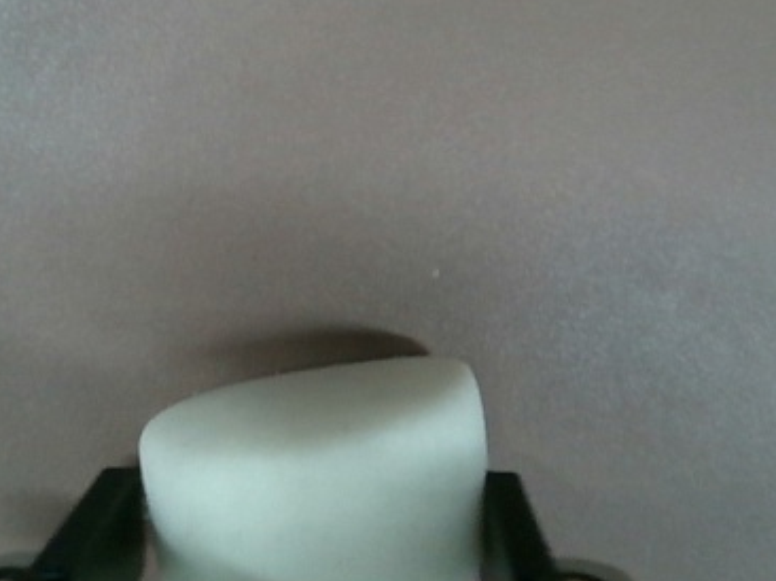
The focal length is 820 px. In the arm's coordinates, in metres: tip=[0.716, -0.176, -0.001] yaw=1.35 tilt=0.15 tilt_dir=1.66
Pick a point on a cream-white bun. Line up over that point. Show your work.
Cream-white bun: at (310, 497)
Going straight down, the gripper lands at: (307, 538)
Gap right in the picture ≈ -0.002 m
Gap up in the picture ≈ 0.021 m
Picture right, in the arm's axes = (cos(yaw), sin(yaw)) = (cos(1.35), sin(1.35)) = (0.219, 0.976)
Picture up, in the arm's axes = (-sin(yaw), cos(yaw)) = (-0.976, 0.219)
Move = gap right × picture right + gap up × picture up = -0.002 × (0.219, 0.976) + 0.021 × (-0.976, 0.219) = (-0.021, 0.003) m
Target = tip + move = (0.716, -0.176) + (-0.021, 0.003) = (0.695, -0.173) m
Length of the move = √((-0.021)² + 0.003²) = 0.021 m
Lined up before moving (within 0.02 m)? 0.021 ≥ 0.02, so no
